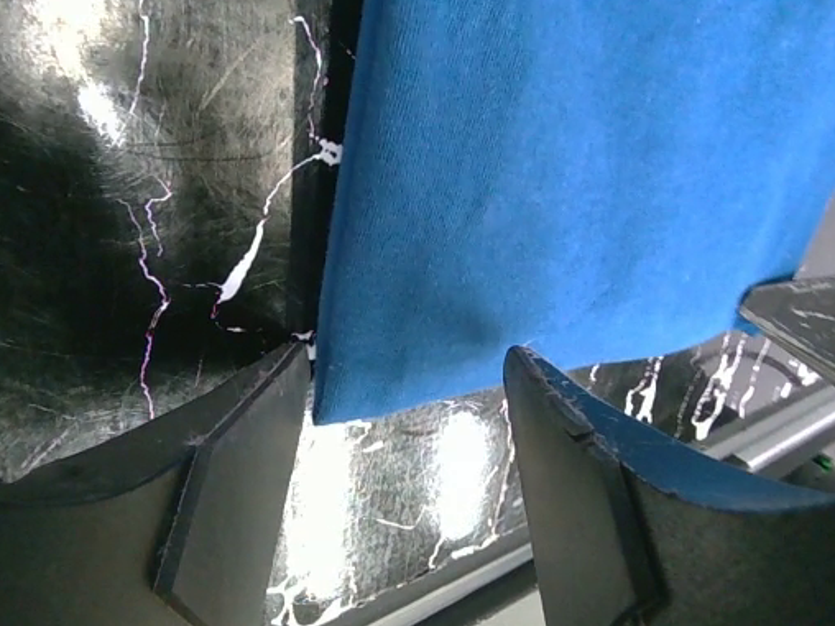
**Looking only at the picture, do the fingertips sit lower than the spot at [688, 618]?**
no

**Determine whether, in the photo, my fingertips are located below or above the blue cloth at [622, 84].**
below

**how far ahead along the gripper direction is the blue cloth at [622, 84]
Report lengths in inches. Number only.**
2.8

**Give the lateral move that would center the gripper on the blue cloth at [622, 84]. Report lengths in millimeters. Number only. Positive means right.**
+60

